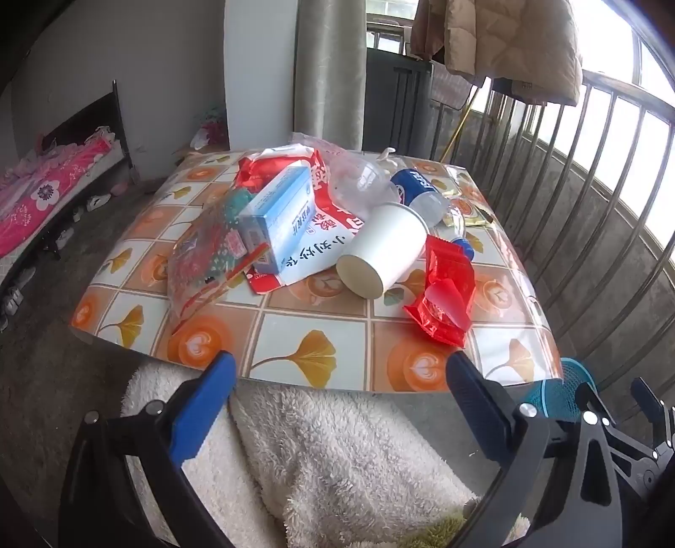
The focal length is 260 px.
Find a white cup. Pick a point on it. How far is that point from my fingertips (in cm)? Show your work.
Where the fingertips would meet: at (337, 350), depth ≈ 13.1 cm
White cup: at (387, 244), depth ≈ 22.3 cm
Ahead = object depth - fingertip depth = 22.3 - 13.1 = 9.2 cm
Right of the fingertips ≈ 4.4 cm
Down from the fingertips ≈ -6.9 cm
Total distance = sqrt(ahead^2 + right^2 + down^2) = sqrt(9.2^2 + 4.4^2 + (-6.9)^2) = 12.3 cm
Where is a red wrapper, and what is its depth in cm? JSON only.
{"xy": [441, 309], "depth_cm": 21.9}
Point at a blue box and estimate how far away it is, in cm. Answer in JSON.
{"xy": [277, 217], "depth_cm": 23.3}
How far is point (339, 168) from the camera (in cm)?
33.5
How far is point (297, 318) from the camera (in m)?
0.226
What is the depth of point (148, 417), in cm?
5.5
